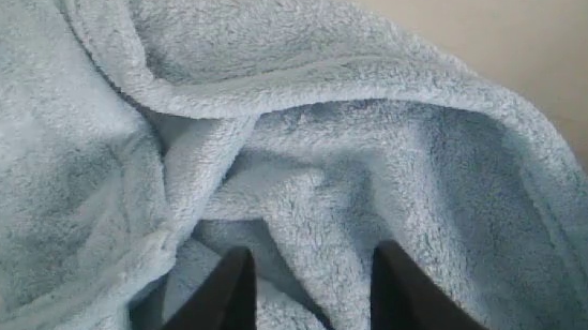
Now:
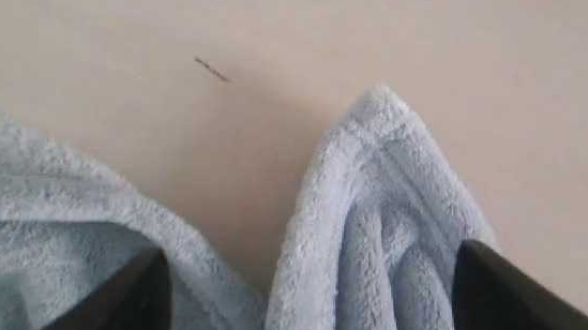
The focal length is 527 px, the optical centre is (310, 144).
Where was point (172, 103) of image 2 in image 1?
[536, 12]
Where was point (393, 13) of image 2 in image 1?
out of view
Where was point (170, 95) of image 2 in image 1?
[535, 4]
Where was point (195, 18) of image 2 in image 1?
out of view
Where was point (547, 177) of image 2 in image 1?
out of view
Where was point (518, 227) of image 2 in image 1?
out of view
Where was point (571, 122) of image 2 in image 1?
out of view
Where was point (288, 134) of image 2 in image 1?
out of view
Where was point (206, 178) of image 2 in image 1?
[560, 94]
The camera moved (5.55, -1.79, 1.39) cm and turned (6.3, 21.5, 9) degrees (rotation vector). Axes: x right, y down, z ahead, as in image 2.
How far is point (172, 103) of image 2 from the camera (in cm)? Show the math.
Match in image 1: (536, 12)
Lens distortion: small
Corrected for the turn = (536, 12) rotated by (-6.3, -21.5, -9) degrees = (308, 64)
Shift in x = 308 − 172 = 136 px
Pixels from centre = 308 − 310 = -2 px
Depth = (focal length × move right − pixels from centre × move ahead) ÷ shift = (527 × 5.55 − (-2) × 1.39) ÷ 136 = (2924.85 − (-2.78)) ÷ 136 = 2927.63 ÷ 136 = 21.5 cm
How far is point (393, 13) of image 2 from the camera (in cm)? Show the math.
Match in image 1: out of view, so can't triangulate
Depth by eye ≈ 23.1 cm
